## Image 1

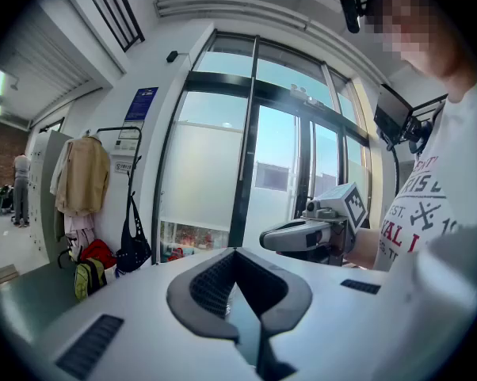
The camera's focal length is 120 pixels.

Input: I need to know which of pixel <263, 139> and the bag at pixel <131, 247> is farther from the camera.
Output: pixel <263, 139>
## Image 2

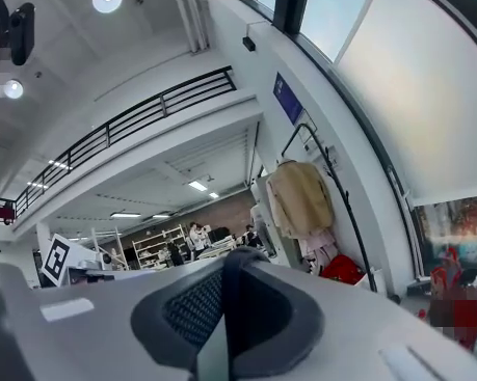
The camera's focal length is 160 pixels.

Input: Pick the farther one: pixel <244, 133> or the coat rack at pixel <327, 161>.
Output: pixel <244, 133>
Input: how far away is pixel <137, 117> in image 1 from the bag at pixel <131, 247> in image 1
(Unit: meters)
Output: 1.3 m
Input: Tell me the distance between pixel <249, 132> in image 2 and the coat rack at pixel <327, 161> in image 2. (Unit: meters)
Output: 2.5 m
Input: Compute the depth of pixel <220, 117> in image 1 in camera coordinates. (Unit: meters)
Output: 1.5 m
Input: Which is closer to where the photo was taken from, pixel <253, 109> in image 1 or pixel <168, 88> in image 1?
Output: pixel <168, 88> in image 1
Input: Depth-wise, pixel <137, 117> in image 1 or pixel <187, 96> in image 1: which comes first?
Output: pixel <137, 117> in image 1
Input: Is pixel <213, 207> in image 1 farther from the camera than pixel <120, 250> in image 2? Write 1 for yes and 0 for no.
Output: 0
